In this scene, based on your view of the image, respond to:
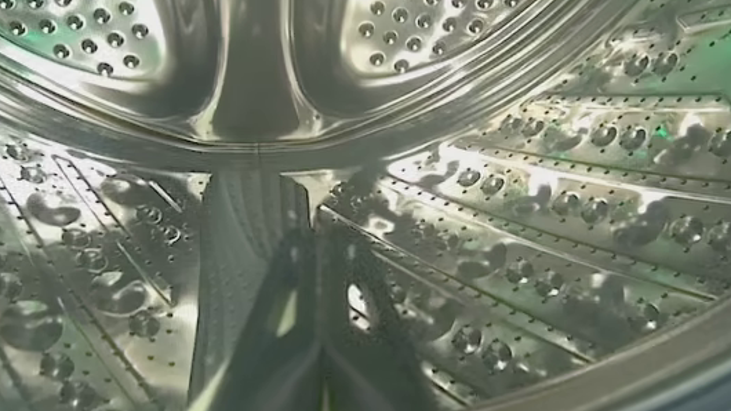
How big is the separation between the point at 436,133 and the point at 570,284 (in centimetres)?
14.3

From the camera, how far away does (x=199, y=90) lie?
1.337 ft

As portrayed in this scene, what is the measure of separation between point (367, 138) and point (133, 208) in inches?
5.91

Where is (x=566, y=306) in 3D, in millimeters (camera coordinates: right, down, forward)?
(91, 46, 311)

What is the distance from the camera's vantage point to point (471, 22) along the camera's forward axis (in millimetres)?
410

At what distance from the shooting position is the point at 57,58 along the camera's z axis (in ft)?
1.278

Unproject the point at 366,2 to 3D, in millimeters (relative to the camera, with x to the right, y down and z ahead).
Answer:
(1, -120, 390)

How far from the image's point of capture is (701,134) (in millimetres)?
309

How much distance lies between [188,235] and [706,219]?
26.1 centimetres

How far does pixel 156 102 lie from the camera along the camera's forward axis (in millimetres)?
411

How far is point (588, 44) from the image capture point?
390 mm

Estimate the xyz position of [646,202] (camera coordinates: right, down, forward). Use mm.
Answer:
(131, -2, 316)

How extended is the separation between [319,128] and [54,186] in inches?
6.37

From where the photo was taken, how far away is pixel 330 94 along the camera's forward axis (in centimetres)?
42.2

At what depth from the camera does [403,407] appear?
0.072 m

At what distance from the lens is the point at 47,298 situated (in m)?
0.313

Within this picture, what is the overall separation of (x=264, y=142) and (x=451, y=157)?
120mm
